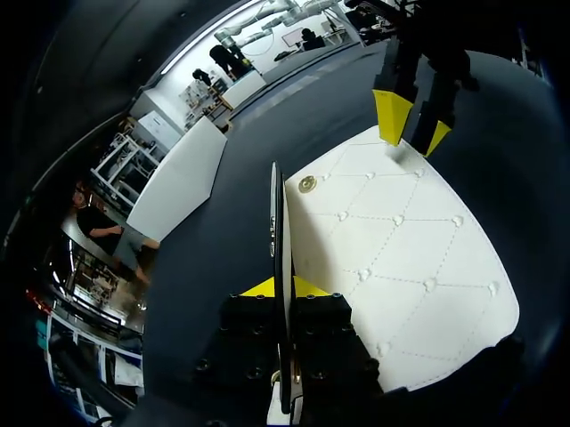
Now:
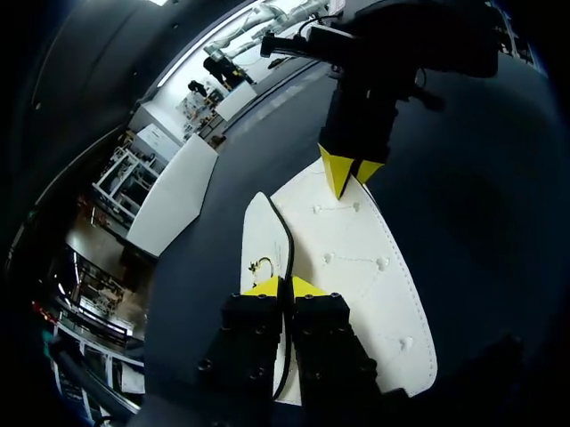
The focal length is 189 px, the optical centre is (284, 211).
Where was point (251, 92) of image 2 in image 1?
[260, 81]
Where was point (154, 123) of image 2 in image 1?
[156, 110]
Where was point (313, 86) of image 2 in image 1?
[329, 76]
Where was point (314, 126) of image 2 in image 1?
[339, 112]
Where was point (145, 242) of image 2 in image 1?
[146, 227]
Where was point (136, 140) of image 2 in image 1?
[137, 126]
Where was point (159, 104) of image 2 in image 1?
[162, 92]
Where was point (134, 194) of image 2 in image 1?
[133, 181]
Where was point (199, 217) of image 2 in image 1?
[209, 200]
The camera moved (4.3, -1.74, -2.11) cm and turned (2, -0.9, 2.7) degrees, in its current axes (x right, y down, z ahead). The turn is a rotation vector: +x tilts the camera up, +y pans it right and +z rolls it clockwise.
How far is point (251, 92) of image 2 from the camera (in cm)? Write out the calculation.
Same point in image 1: (260, 81)
Lens distortion: too large to triangulate
Depth by eye ≈ 122.0 cm
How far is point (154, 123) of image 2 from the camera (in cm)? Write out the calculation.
Same point in image 1: (156, 110)
Lens distortion: too large to triangulate
Depth by eye ≈ 378.7 cm
